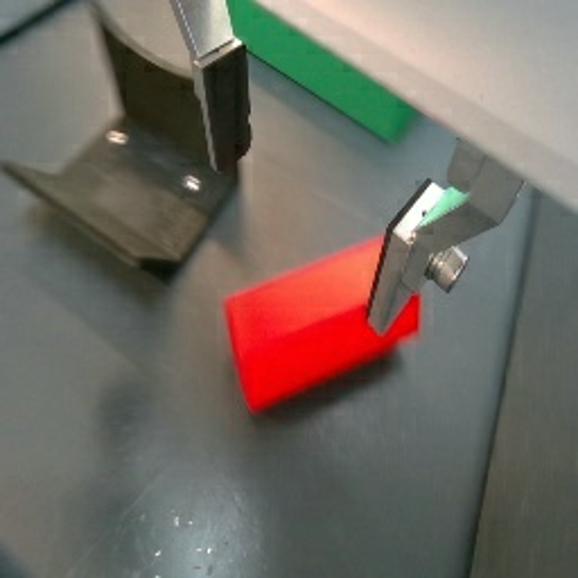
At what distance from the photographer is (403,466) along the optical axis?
0.622 feet

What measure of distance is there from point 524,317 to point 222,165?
199 millimetres

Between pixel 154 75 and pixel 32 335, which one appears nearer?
pixel 32 335

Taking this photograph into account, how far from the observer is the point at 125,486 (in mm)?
181

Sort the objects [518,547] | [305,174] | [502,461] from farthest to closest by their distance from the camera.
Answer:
[305,174]
[502,461]
[518,547]

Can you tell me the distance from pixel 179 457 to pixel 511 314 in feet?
0.726

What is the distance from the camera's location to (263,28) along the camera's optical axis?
335 millimetres

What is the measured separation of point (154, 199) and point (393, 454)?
205 mm

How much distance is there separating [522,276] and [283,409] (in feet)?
0.613

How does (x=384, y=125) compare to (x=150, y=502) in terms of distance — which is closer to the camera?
(x=150, y=502)

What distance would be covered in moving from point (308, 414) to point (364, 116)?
20.7 cm

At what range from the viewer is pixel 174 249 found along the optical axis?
0.238 m

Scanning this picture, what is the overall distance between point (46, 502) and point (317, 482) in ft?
0.452

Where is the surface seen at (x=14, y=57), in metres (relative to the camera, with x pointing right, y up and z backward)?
(-0.260, 0.169, -0.340)

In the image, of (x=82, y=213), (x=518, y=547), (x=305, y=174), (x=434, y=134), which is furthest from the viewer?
(x=434, y=134)

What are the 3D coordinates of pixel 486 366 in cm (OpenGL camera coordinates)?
(12.7, -3.6, -21.7)

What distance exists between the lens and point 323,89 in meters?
0.323

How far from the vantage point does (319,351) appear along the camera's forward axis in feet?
0.581

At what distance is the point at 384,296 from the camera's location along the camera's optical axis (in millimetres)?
130

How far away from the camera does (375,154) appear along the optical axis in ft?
0.986

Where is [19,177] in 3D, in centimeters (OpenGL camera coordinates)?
(-16.8, 5.3, -22.2)

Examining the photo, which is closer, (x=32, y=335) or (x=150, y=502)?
(x=150, y=502)

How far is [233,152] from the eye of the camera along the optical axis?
173mm
